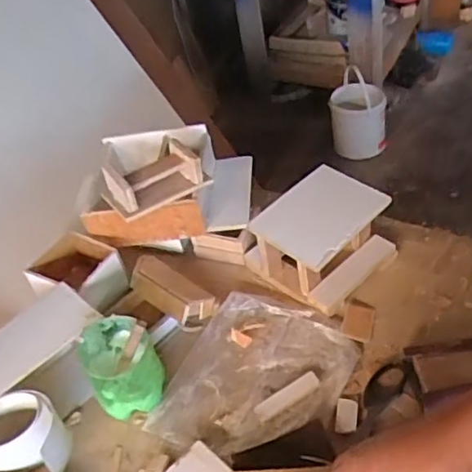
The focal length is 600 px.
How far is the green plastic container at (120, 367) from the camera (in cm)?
50.4
